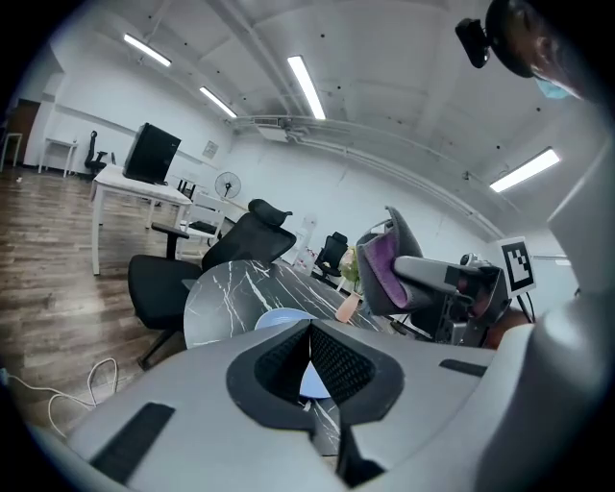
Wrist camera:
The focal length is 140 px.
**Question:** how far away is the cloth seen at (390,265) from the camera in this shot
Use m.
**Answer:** 0.164 m.

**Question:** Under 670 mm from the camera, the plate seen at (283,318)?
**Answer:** Yes.

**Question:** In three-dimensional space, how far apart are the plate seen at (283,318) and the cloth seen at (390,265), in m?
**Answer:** 0.322 m.

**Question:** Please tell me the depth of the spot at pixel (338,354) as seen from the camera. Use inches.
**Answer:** 2.9 in.

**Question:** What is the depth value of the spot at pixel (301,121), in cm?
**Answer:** 284.4 cm.

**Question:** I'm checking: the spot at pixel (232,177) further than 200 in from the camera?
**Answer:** No.

